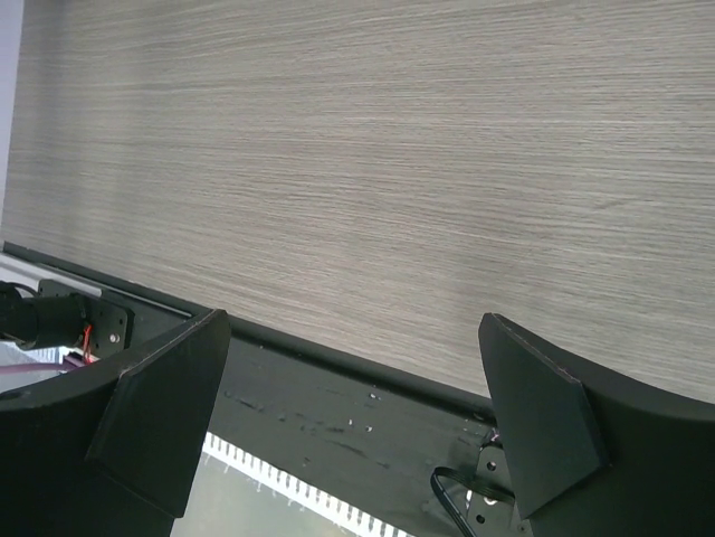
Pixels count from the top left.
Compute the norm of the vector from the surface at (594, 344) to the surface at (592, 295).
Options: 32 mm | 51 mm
32 mm
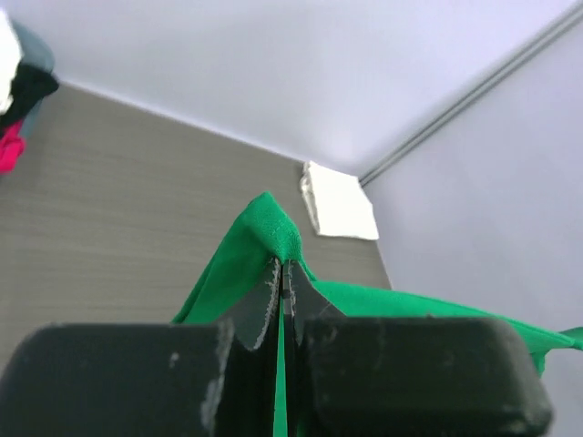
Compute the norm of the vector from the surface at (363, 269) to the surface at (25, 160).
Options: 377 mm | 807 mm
807 mm
